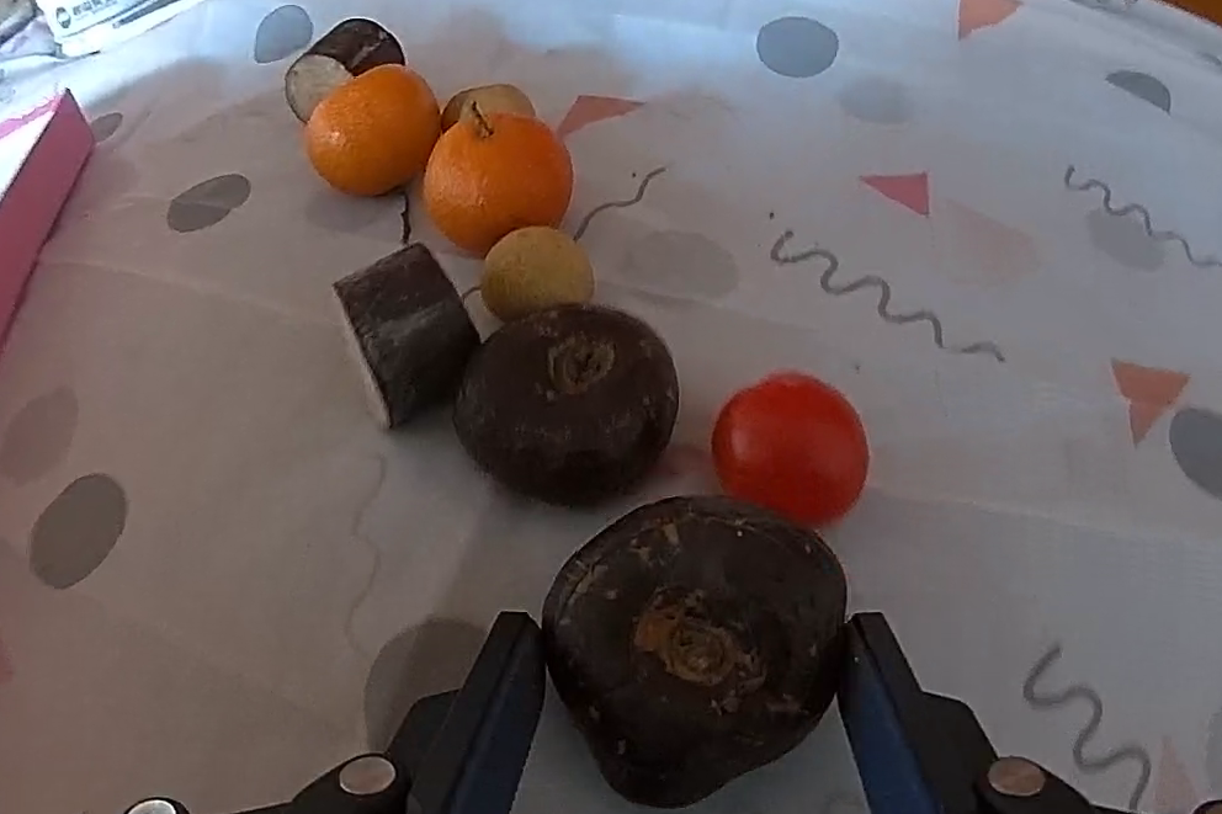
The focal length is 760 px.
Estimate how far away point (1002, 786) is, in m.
0.072
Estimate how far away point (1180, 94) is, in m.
0.234
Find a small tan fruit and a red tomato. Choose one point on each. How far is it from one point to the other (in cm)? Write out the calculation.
Small tan fruit: pixel (536, 275), depth ~ 16.5 cm
Red tomato: pixel (789, 447), depth ~ 13.6 cm
Offset across the image ~ 6.4 cm
Depth offset = 16.5 - 13.6 = 2.9 cm
Total distance = sqrt(offset across the image**2 + depth offset**2) = sqrt(6.4**2 + 2.9**2) = 7.0 cm
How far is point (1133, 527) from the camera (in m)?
0.149
